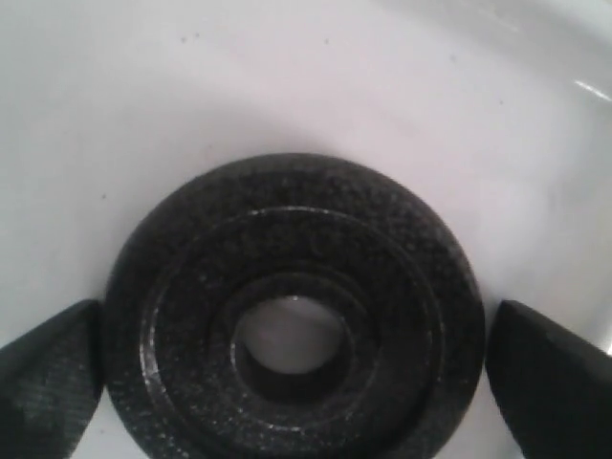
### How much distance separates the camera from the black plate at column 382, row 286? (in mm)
~103 millimetres

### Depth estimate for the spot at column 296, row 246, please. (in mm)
~101 millimetres

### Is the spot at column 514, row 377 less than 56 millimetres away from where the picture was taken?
No

